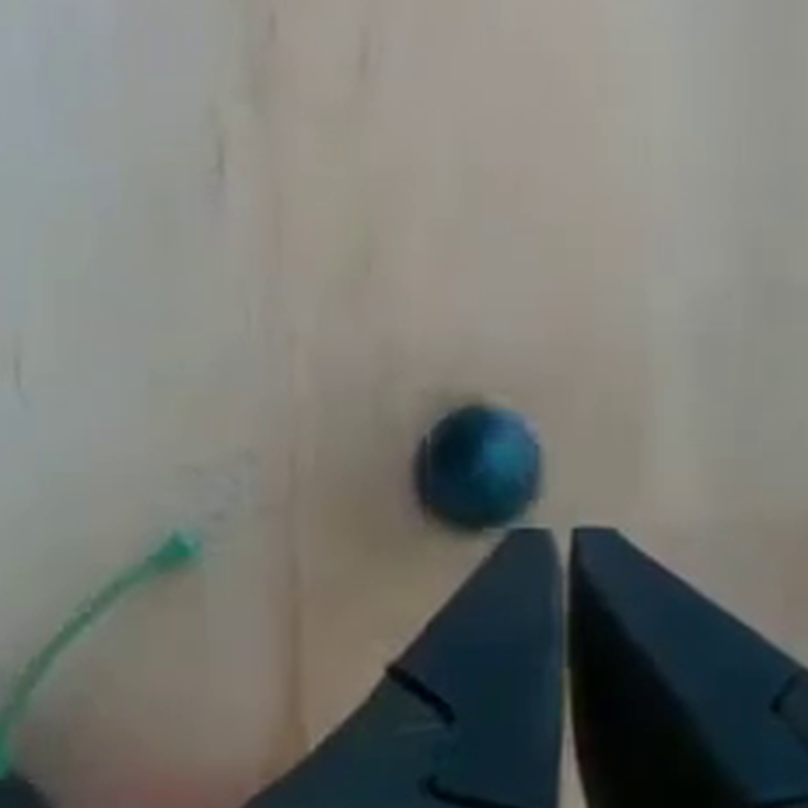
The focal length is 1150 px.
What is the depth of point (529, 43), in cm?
14.1
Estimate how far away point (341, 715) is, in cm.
13.7
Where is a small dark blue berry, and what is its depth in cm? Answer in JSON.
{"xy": [477, 466], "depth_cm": 13.6}
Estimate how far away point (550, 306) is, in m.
0.140
